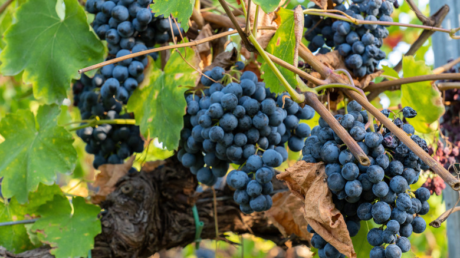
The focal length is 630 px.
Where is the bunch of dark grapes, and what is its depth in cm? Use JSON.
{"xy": [241, 135], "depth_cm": 52.8}
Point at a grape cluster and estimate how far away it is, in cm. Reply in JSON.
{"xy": [371, 181], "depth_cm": 42.7}
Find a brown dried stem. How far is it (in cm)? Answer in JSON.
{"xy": [419, 41], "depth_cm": 62.1}
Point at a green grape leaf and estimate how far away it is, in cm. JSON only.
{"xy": [165, 98], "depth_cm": 58.3}
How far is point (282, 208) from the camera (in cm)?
60.0
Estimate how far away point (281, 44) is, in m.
0.527
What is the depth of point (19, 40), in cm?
61.2
